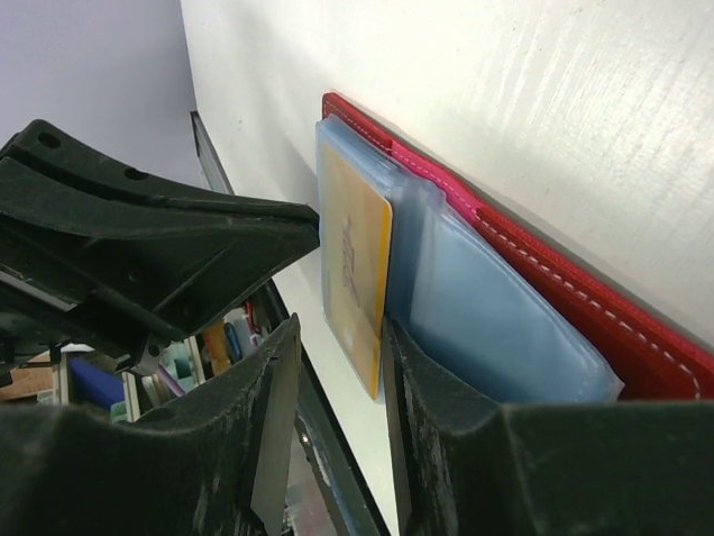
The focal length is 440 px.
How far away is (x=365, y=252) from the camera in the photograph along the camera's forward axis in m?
0.141

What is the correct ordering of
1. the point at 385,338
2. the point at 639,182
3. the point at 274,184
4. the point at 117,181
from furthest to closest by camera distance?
the point at 274,184 > the point at 117,181 > the point at 385,338 > the point at 639,182

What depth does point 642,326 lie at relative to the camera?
73mm

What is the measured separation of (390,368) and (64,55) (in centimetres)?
60.0

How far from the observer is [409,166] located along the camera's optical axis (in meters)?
0.125

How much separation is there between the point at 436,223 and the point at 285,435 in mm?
68

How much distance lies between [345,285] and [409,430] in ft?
0.299

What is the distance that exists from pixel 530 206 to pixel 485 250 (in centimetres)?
1.3

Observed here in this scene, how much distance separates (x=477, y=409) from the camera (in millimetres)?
74

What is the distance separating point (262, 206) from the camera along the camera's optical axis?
0.611 feet

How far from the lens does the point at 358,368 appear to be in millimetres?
176

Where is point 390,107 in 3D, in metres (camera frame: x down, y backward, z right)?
(-0.050, -0.136, 0.010)

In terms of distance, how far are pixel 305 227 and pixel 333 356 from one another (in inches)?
4.00

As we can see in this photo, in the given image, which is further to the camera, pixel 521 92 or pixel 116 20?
pixel 116 20

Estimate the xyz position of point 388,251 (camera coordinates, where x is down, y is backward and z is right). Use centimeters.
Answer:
(-0.5, -12.5, 0.9)

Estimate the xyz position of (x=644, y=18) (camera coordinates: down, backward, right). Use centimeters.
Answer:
(-3.7, -6.4, 4.3)

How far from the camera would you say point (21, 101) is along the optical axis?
53.0 centimetres

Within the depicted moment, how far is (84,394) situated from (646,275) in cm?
275.9

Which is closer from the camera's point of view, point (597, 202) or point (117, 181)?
point (597, 202)

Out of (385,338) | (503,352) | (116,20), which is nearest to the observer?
(503,352)

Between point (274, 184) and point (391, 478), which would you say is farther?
point (274, 184)

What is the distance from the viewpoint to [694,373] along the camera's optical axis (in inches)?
2.68

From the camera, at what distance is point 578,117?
3.07 inches
